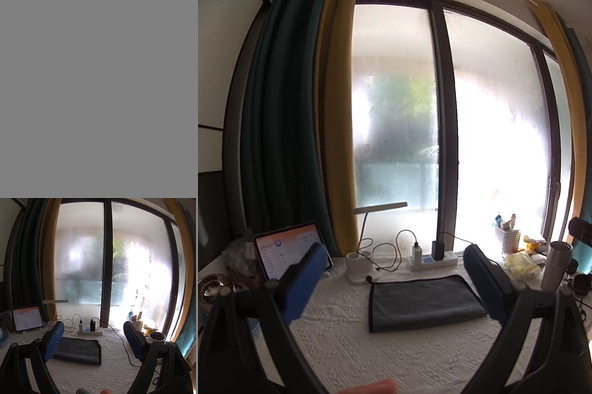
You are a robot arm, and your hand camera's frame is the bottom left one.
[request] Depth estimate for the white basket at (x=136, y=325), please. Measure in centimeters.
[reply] 61.8 cm
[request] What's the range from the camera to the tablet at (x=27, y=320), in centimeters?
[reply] 53.7 cm
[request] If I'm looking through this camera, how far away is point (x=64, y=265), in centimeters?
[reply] 77.0 cm
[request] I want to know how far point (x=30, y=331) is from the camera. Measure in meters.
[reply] 0.529 m
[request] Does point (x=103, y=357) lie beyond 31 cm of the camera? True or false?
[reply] true
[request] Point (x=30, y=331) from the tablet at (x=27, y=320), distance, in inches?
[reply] 3.5 in
